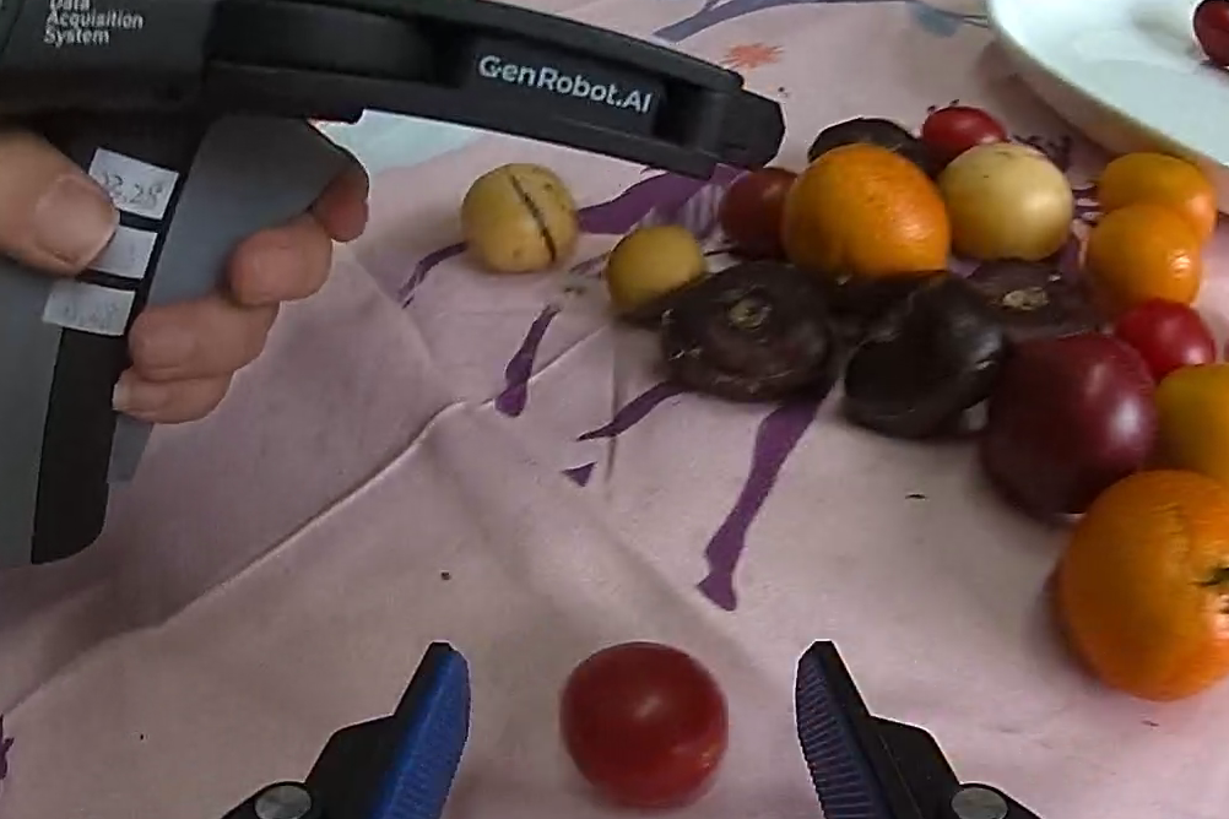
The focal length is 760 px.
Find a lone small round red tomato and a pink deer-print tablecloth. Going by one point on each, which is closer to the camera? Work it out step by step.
Lone small round red tomato: pixel (643, 723), depth ≈ 12.1 cm
Pink deer-print tablecloth: pixel (507, 518), depth ≈ 18.1 cm
Compare the depths: 12.1 < 18.1
Closer: lone small round red tomato
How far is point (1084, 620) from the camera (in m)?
0.123
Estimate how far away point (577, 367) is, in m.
0.213
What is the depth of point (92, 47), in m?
0.074
